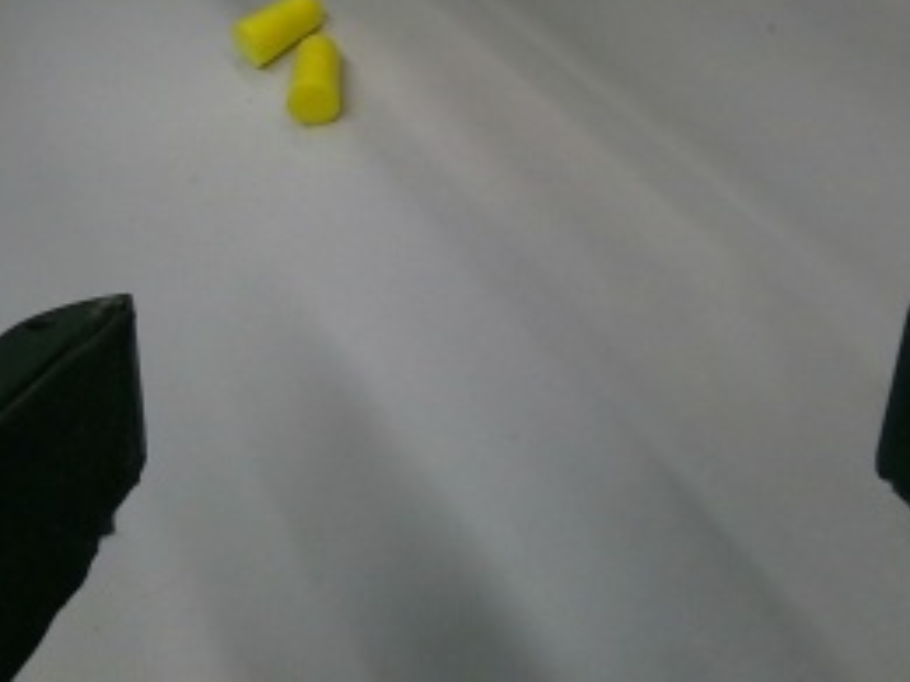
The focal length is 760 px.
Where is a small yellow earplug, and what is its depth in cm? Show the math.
Position in the image: (267, 33)
Edge pixels: (240, 48), (321, 7)
Apparent size = √((321 - 240)² + (48 - 7)²) = 91 px
Real size ≈ 2.5 cm
Distance = focal length · real size / apparent size = 760 · 2.5 / 91 = 20.9 cm
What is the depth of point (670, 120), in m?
0.174
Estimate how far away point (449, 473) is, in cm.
13.3
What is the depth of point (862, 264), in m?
0.147
